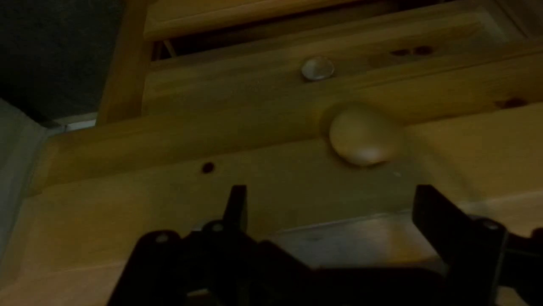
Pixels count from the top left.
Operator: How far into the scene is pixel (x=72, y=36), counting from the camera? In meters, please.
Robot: 0.806 meters.
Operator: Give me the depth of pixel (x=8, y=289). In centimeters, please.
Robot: 20.5 centimeters.
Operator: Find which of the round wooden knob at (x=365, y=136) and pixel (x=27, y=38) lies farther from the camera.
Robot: Pixel (x=27, y=38).
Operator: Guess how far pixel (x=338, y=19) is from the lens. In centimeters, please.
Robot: 51.7 centimeters.
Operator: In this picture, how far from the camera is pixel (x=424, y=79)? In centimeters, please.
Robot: 23.9 centimeters.
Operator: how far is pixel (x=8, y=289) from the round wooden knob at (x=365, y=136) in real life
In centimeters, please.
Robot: 25.2 centimeters.
